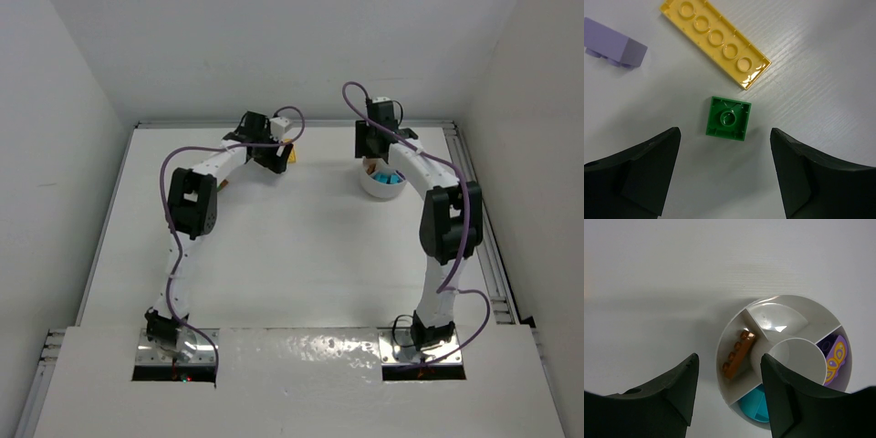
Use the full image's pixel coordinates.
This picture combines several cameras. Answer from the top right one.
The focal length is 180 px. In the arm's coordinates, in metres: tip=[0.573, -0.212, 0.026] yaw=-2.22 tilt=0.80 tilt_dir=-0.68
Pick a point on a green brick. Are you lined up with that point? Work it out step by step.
Green brick: at (728, 118)
Where the gripper would land if lowered vertically: (724, 131)
Gap right in the image ≈ 0.004 m
Gap up in the image ≈ 0.011 m
Image right, in the arm's axes = (cos(yaw), sin(yaw)) = (cos(-2.22), sin(-2.22)) = (-0.605, -0.797)
Image up, in the arm's axes = (-sin(yaw), cos(yaw)) = (0.797, -0.605)
Move = gap right * image right + gap up * image up = 0.004 * (-0.605, -0.797) + 0.011 * (0.797, -0.605) = (0.006, -0.010) m
Target = tip + move = (0.573, -0.212) + (0.006, -0.010) = (0.579, -0.222) m
Distance to move = sqrt(0.006^2 + (-0.010)^2) = 0.012 m
Lined up (within 0.02 m)? 0.012 < 0.02, so yes
